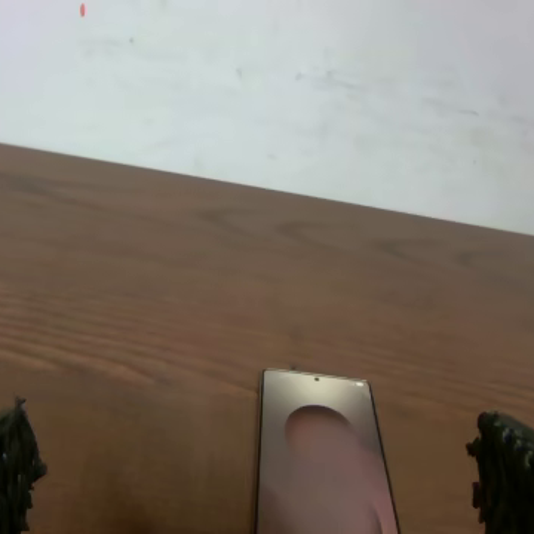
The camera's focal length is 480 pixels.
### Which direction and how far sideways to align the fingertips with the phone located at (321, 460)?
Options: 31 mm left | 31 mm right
31 mm right

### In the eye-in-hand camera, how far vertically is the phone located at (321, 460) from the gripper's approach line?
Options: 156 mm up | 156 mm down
156 mm down

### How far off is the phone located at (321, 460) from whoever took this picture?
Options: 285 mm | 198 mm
285 mm

